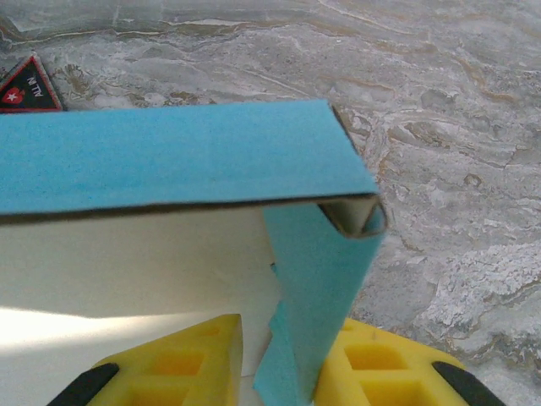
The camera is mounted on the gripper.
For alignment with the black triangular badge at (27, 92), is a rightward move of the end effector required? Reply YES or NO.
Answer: NO
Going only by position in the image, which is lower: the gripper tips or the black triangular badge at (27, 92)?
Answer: The gripper tips are lower in the image.
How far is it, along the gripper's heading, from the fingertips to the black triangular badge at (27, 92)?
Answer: About 0.20 m along the axis.
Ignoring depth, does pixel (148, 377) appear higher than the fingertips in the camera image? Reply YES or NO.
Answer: NO.
